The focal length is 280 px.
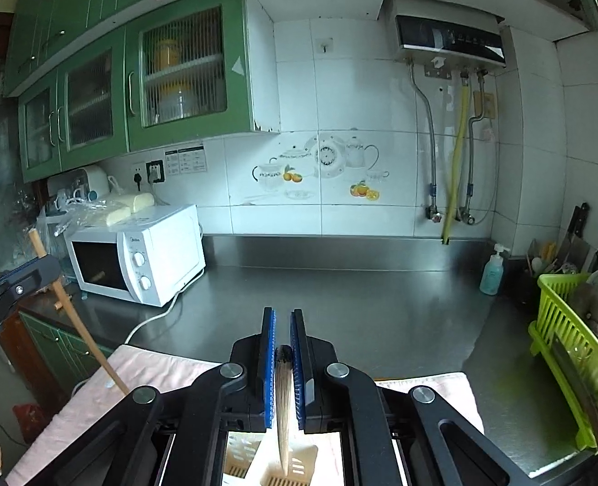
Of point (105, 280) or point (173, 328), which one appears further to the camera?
point (105, 280)

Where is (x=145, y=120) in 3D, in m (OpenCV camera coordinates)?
(-0.403, -0.332, 0.613)

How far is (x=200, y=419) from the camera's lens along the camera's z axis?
0.056m

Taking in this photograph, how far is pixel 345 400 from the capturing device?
6.8 centimetres

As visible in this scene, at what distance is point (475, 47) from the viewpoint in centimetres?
52.0

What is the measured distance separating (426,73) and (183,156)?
3.003 ft

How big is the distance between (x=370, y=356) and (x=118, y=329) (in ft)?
2.227

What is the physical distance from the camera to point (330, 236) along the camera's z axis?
3.176 ft

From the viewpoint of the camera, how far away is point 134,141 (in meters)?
0.627

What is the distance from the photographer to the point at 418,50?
0.576 meters

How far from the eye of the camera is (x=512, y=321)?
60.7 centimetres

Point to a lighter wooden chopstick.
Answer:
[284,410]

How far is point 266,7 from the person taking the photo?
612 mm

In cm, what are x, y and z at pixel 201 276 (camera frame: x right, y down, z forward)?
(-35.2, 12.3, 97.0)

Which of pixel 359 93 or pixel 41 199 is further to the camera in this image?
pixel 41 199

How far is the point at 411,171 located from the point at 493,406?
736 millimetres

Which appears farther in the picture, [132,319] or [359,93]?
[359,93]

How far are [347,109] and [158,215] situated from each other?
699 mm
